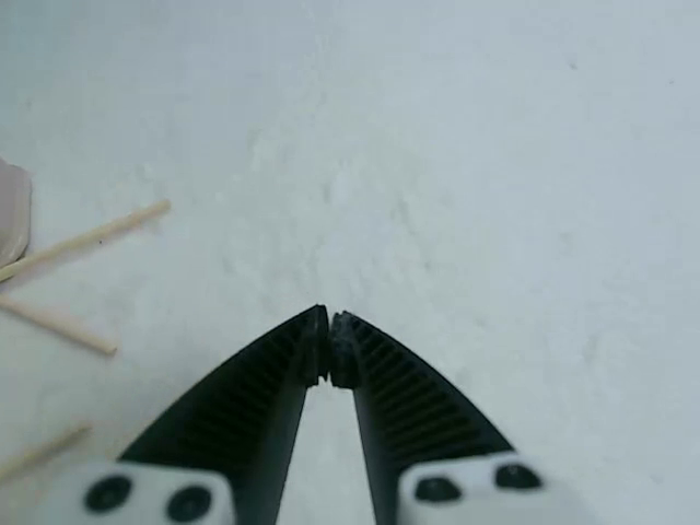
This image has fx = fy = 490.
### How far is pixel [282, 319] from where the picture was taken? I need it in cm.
23.9 centimetres.

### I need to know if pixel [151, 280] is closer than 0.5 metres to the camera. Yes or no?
Yes.

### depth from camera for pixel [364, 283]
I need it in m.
0.246 metres.

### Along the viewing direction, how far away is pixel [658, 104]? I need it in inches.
11.4 inches.

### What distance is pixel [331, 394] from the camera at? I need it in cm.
22.2 centimetres.

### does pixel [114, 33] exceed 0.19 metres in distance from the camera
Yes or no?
Yes.

